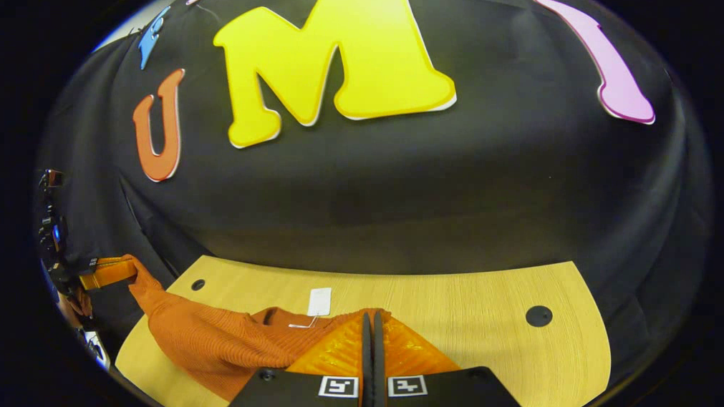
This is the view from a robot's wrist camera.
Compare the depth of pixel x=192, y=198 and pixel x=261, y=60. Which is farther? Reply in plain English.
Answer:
Between pixel x=192, y=198 and pixel x=261, y=60, the greater distance from the camera belongs to pixel x=192, y=198.
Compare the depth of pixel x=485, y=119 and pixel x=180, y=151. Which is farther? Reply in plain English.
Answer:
Between pixel x=485, y=119 and pixel x=180, y=151, the greater distance from the camera belongs to pixel x=180, y=151.
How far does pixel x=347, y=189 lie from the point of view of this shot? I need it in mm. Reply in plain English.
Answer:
The camera's distance to pixel x=347, y=189 comes out to 372 mm.
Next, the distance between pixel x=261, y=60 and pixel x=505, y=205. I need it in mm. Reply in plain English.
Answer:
The real-world distance between pixel x=261, y=60 and pixel x=505, y=205 is approximately 485 mm.
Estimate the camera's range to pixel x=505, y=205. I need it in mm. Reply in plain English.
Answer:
The camera's distance to pixel x=505, y=205 comes out to 326 mm.
